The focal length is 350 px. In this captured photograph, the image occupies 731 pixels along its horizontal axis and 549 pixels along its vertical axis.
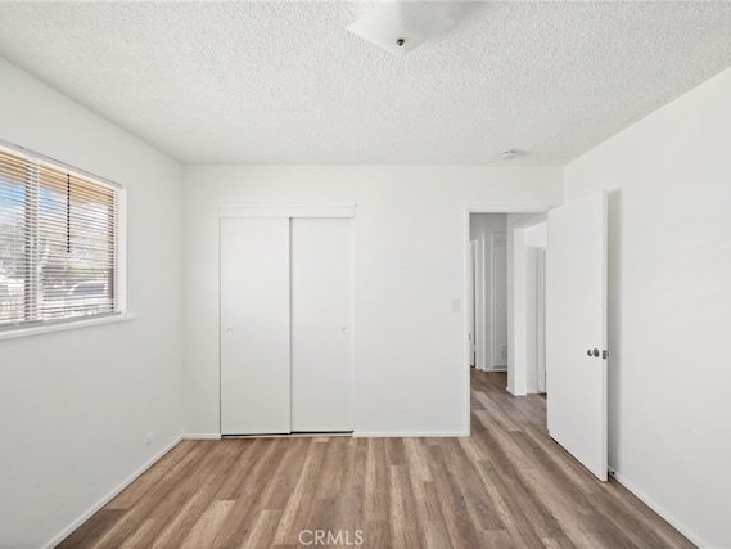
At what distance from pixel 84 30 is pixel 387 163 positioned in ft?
6.79

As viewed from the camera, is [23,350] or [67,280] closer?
[23,350]

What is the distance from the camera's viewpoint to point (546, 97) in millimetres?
1850

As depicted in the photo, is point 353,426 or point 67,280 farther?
point 353,426

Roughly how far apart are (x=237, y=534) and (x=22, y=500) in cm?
99

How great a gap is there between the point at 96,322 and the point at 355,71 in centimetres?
203

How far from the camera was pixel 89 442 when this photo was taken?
2062 millimetres

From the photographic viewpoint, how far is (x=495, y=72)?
5.36 ft

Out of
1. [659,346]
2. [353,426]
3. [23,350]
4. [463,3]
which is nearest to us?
[463,3]

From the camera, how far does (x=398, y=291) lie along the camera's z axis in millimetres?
3069

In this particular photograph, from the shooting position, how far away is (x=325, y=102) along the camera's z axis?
1.95 m

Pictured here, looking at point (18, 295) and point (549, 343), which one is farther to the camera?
point (549, 343)

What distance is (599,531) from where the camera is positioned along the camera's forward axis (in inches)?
72.2

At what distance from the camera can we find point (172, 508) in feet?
6.98

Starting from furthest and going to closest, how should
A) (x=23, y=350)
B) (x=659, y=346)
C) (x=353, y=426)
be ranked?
(x=353, y=426) → (x=659, y=346) → (x=23, y=350)

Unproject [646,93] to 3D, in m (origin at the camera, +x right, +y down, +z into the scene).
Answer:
(1.50, -0.97, 1.80)

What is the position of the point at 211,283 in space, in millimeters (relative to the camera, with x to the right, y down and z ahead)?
(-1346, 77, 3091)

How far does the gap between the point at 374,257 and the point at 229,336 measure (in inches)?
57.2

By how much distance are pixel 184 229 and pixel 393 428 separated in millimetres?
2543

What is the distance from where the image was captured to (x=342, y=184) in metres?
3.09

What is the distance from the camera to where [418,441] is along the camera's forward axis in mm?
2951

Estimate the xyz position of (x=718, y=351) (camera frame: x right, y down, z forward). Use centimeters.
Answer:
(173, 38, 163)

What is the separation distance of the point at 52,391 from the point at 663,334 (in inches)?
132
